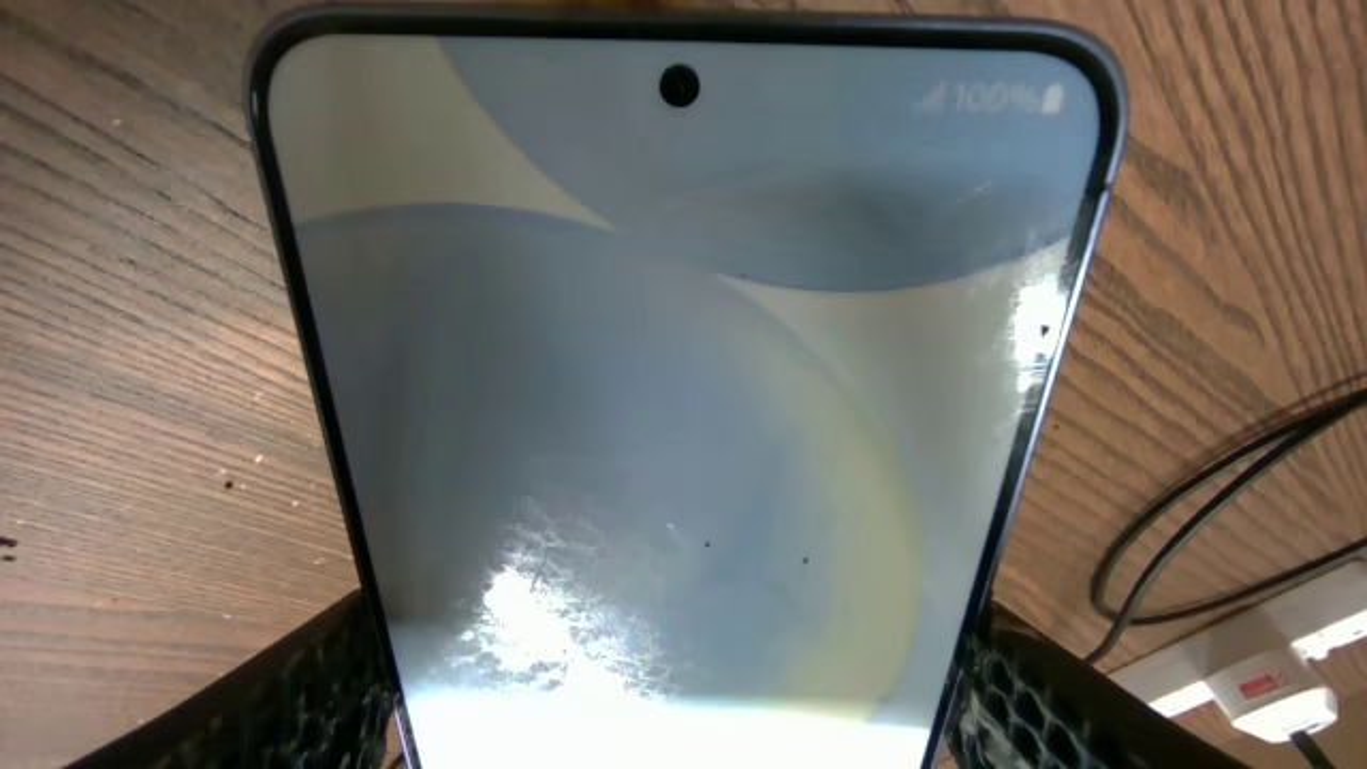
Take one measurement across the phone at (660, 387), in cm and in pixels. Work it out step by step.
Actual size ≈ 7.5 cm
Edges: (315, 387), (1049, 387)
Apparent size = 1049 - 315 = 734 px
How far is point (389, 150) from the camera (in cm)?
6.1
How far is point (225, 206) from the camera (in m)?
0.13
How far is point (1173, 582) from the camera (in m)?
0.36
